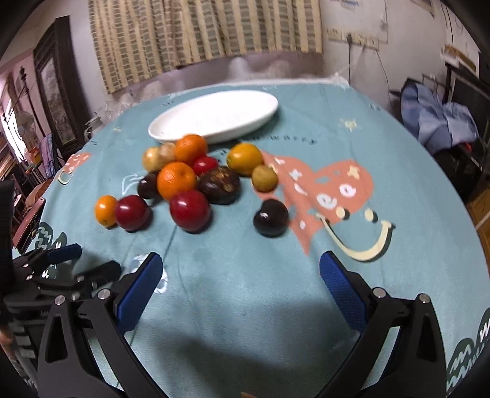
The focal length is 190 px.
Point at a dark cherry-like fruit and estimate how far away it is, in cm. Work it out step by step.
Position in the image: (271, 220)
Opposite edges: (262, 234), (282, 203)
Size in pixels = √((282 − 262)² + (234 − 203)²) = 37 px
Actual size ≈ 3.2 cm
Distance from the camera = focal length × actual size ÷ size in pixels = 190 × 3.2 ÷ 37 = 16.4 cm
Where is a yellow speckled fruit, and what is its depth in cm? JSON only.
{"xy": [244, 156], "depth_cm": 20.8}
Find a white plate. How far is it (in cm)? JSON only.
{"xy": [220, 116], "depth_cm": 36.6}
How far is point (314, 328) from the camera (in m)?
0.099
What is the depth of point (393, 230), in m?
0.132
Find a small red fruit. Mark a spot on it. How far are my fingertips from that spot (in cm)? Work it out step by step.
Where the fingertips would meet: pixel (244, 252), depth ≈ 12.9 cm
Small red fruit: pixel (189, 206), depth ≈ 16.3 cm
Forward = object depth − fingertip depth = 16.3 − 12.9 = 3.4 cm
Right of the fingertips ≈ -4.8 cm
Down from the fingertips ≈ -3.1 cm
Straight-line distance = √(forward² + right² + down²) = √(3.4² + (-4.8)² + (-3.1)²) = 6.6 cm
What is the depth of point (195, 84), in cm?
102.1
